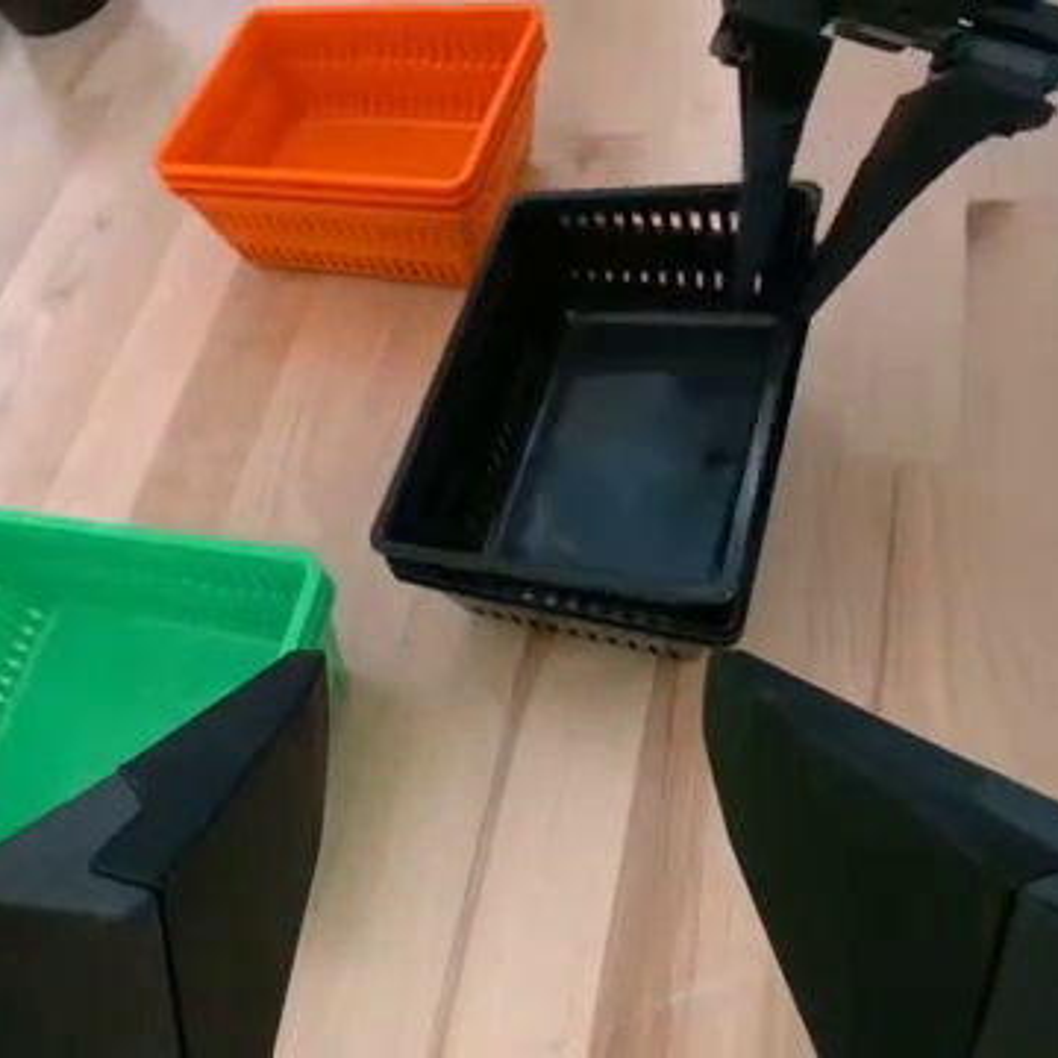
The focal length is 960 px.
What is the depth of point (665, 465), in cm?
36.8
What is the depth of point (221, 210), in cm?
43.6
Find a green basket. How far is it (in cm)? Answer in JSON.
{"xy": [80, 630], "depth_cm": 38.7}
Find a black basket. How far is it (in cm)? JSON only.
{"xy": [577, 501], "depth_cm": 37.0}
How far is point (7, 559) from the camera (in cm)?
36.2
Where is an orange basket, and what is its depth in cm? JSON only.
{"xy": [348, 142], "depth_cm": 49.3}
